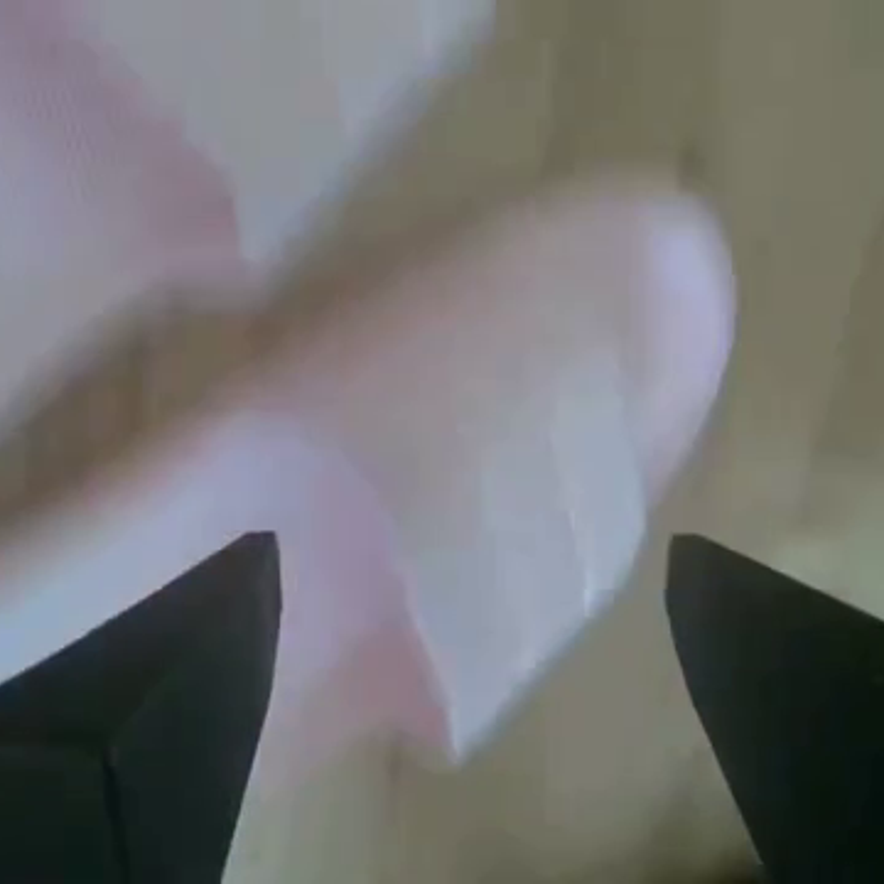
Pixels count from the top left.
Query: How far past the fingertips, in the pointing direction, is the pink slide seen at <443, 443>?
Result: about 111 mm
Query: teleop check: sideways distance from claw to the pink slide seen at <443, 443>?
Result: left 4 mm
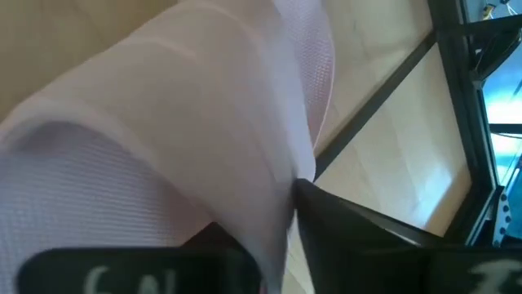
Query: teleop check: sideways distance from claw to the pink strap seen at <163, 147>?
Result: left 42 mm
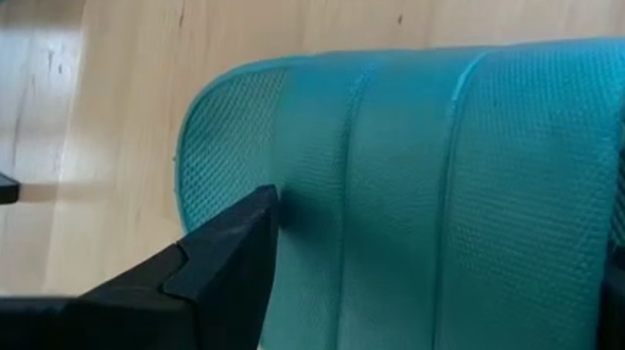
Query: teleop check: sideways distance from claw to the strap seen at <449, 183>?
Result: right 13 mm
